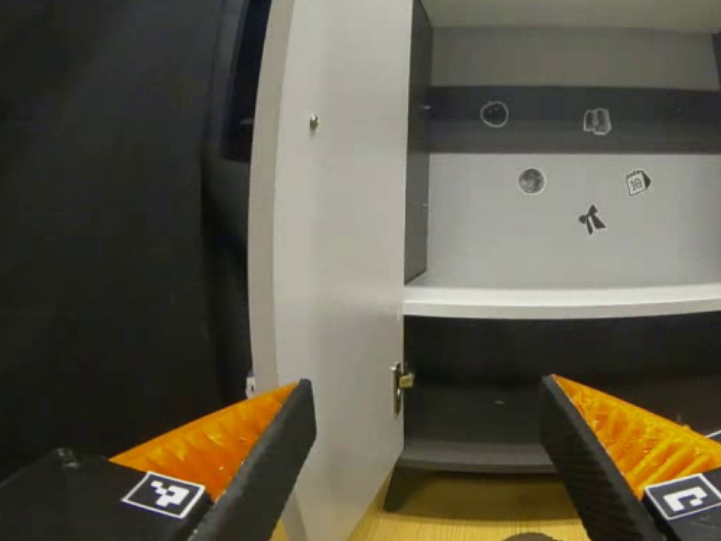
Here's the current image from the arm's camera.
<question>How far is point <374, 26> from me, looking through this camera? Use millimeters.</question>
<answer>315 millimeters</answer>
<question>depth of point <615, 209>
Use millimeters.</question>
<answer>628 millimeters</answer>
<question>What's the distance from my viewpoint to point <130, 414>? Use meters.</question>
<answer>0.843 meters</answer>
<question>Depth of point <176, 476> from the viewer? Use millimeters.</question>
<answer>98 millimeters</answer>
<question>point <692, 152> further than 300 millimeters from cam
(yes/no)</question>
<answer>yes</answer>
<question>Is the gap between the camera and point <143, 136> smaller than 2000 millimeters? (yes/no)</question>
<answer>yes</answer>
